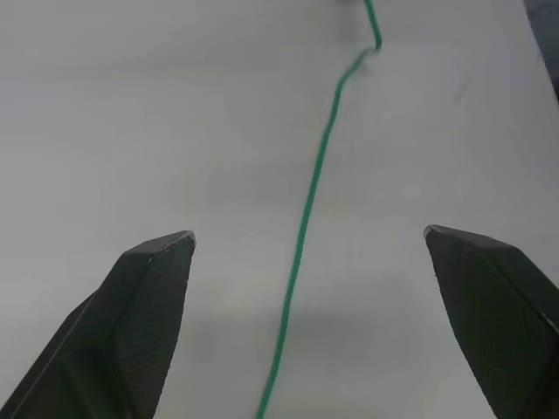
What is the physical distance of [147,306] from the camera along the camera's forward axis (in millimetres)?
67

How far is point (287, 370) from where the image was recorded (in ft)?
0.440

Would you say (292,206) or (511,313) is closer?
(511,313)

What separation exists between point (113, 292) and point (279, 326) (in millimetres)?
91

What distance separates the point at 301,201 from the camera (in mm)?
165

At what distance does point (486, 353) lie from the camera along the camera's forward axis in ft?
0.235

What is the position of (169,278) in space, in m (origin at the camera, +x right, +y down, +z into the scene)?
(-0.026, 0.016, 0.080)

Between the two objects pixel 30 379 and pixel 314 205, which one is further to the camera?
pixel 314 205

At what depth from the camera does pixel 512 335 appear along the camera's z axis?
64 millimetres

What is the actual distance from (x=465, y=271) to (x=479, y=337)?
0.56 inches

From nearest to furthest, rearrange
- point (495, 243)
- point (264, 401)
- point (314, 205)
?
point (495, 243) → point (264, 401) → point (314, 205)

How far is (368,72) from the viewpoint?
0.189 metres

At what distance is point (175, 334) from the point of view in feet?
0.278

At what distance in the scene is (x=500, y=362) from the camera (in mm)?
67

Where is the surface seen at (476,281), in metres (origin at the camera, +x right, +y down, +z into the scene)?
(0.042, 0.016, 0.073)

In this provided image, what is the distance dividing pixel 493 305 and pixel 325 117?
0.133 m

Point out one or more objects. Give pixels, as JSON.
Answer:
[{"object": "cord", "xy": [299, 254]}]

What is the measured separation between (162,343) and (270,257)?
0.276 feet
